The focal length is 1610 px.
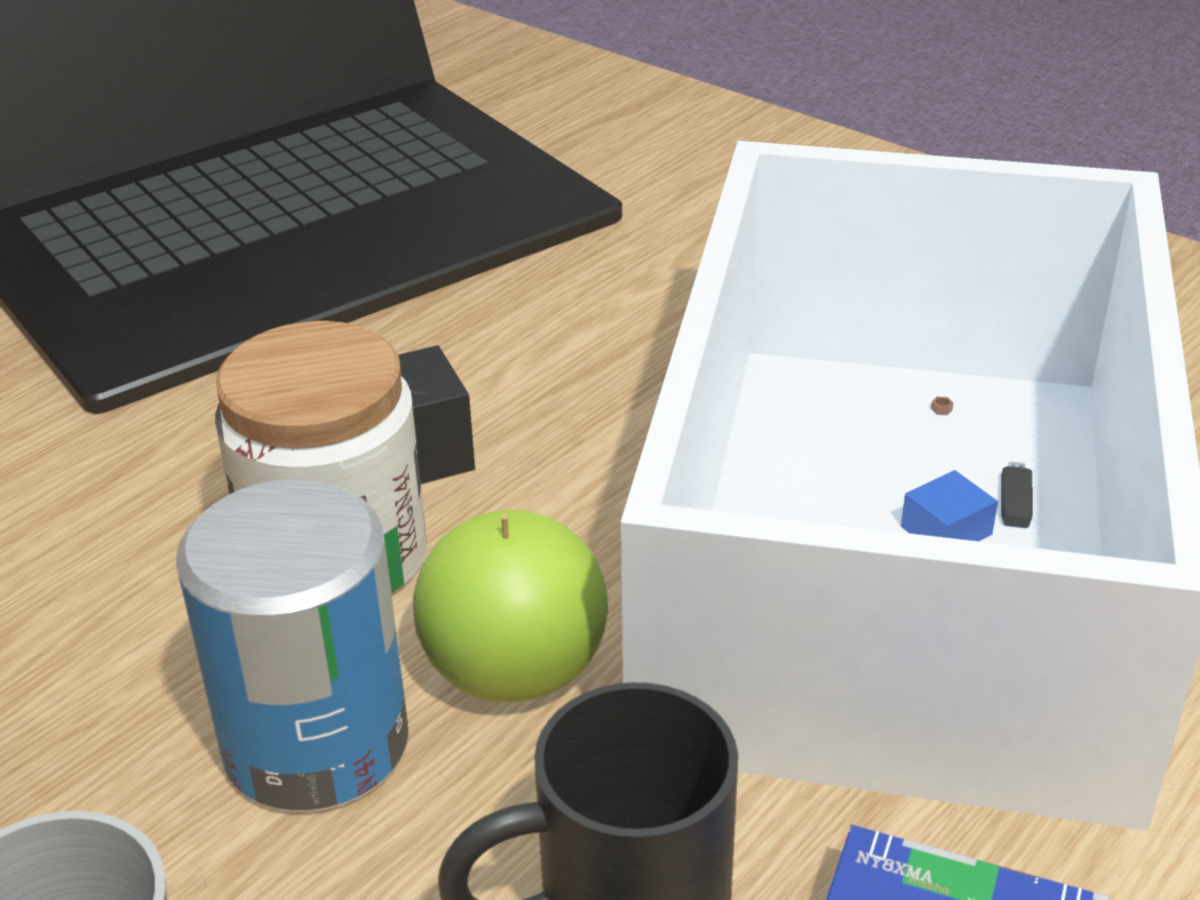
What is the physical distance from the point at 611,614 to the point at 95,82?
528 millimetres

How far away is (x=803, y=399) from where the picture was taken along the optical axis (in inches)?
32.46

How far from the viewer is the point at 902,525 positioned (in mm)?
741

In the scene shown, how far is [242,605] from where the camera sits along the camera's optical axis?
0.553 metres

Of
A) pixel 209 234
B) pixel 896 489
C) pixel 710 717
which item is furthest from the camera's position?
pixel 209 234

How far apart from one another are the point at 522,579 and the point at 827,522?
185mm

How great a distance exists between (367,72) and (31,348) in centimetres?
33.1

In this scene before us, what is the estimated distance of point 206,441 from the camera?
810 millimetres

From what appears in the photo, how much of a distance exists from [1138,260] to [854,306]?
6.26 inches

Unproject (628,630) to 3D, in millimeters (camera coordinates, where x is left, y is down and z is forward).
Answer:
(-11, 67, 597)

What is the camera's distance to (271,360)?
67.8 centimetres

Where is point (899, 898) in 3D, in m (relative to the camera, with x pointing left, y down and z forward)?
(-0.102, 0.152, 0.548)

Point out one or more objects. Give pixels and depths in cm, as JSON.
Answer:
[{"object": "laptop", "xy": [243, 180], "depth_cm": 100.5}, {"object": "jar", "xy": [326, 424], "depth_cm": 64.6}]

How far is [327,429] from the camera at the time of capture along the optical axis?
647mm

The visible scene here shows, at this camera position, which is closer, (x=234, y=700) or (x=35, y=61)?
(x=234, y=700)

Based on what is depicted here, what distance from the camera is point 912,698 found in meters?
0.588

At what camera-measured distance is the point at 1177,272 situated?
923 mm

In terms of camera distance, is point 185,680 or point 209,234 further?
point 209,234
